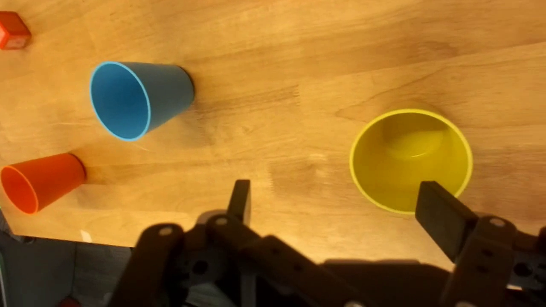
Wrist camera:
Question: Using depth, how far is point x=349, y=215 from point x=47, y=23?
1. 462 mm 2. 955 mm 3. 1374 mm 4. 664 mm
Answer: 1. 462 mm

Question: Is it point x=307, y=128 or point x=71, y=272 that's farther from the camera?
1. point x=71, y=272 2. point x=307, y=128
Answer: 1. point x=71, y=272

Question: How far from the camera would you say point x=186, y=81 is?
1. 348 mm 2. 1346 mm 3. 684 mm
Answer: 1. 348 mm

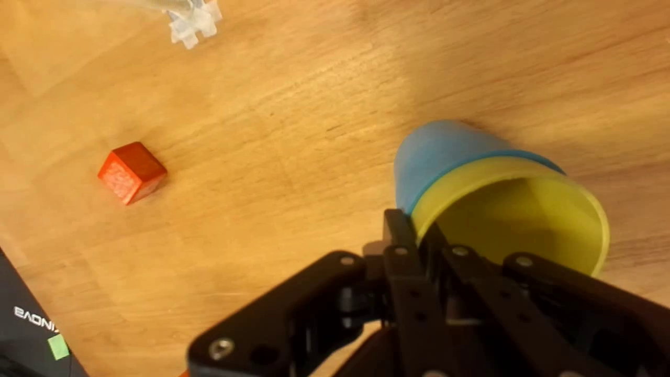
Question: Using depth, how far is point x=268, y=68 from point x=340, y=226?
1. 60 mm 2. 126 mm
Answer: 2. 126 mm

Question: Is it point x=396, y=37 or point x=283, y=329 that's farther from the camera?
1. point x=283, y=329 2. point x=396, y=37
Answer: 2. point x=396, y=37

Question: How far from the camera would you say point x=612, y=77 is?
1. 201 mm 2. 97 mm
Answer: 1. 201 mm

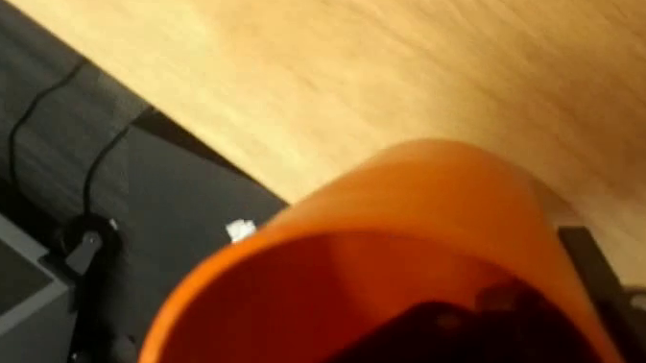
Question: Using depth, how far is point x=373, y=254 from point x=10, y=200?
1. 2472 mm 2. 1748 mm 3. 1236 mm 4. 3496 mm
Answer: 2. 1748 mm

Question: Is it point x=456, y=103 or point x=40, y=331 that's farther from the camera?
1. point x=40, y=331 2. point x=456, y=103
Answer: 1. point x=40, y=331

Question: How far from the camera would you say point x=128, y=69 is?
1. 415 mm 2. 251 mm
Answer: 2. 251 mm

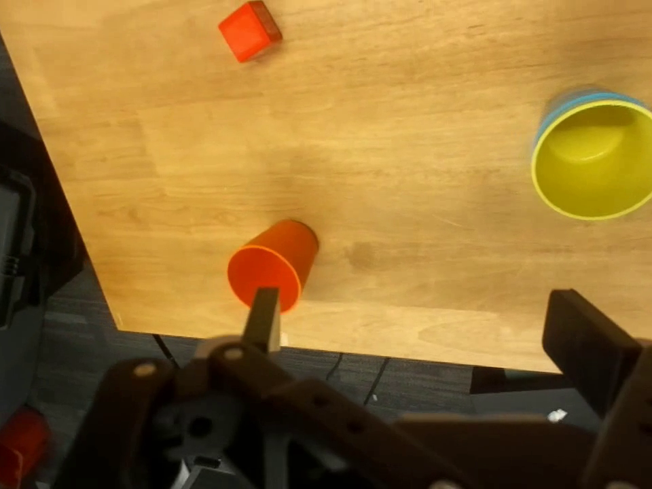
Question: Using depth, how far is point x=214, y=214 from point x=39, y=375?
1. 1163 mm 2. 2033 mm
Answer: 2. 2033 mm

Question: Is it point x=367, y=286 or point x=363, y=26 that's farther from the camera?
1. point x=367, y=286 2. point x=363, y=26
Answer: 1. point x=367, y=286

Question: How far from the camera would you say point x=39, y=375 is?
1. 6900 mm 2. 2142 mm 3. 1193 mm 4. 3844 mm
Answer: 2. 2142 mm

